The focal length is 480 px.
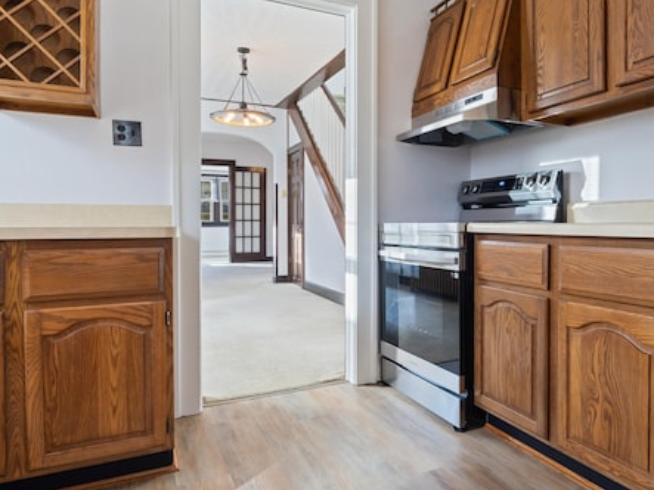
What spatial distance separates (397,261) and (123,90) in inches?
58.9

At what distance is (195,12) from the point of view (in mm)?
2283

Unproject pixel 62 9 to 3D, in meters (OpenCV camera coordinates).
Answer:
(-1.05, -0.95, 2.05)

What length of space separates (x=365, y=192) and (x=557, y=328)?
131cm

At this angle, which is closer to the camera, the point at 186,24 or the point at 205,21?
the point at 186,24

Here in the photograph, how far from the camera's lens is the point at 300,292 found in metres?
6.00

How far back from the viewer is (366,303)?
2632mm

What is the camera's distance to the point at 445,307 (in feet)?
6.84

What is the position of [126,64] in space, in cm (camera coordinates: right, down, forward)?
(-87, -80, 221)

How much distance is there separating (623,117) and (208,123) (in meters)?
7.14

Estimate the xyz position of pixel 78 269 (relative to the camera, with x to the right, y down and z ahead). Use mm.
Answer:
(-784, 77, 1634)

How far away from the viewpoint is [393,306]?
2.52m

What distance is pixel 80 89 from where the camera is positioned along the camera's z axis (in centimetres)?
198

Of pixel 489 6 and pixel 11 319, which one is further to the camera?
pixel 489 6

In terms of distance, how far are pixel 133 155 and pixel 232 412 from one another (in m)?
1.27

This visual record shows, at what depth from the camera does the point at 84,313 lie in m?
1.64

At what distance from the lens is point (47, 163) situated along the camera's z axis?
214 centimetres

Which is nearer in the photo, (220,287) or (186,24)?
(186,24)

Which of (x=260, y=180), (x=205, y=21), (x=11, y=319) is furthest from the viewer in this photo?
(x=260, y=180)

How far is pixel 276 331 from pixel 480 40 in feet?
8.72

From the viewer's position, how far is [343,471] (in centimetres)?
174

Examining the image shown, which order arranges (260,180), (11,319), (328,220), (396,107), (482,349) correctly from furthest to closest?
(260,180) → (328,220) → (396,107) → (482,349) → (11,319)

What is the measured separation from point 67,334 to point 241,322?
267 cm
